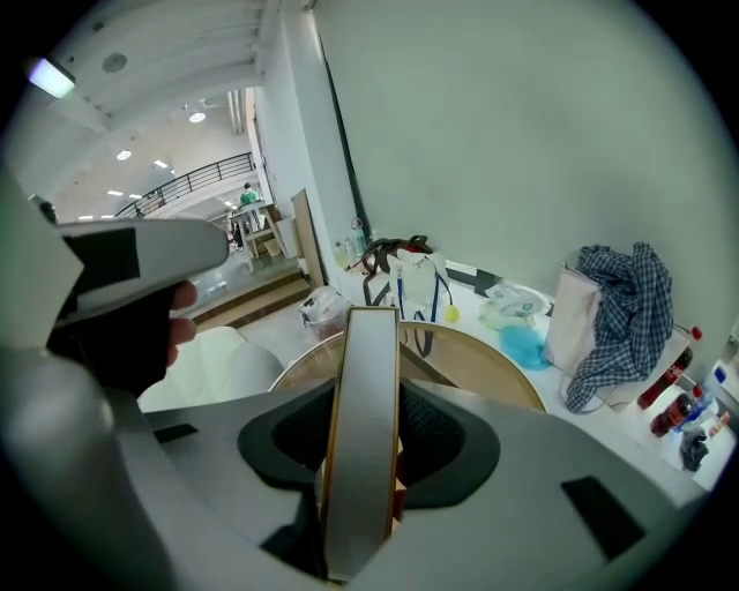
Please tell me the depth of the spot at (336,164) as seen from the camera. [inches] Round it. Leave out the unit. 39
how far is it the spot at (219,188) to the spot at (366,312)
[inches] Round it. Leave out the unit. 302
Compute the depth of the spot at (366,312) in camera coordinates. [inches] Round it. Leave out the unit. 4
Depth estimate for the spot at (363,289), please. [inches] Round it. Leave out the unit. 37
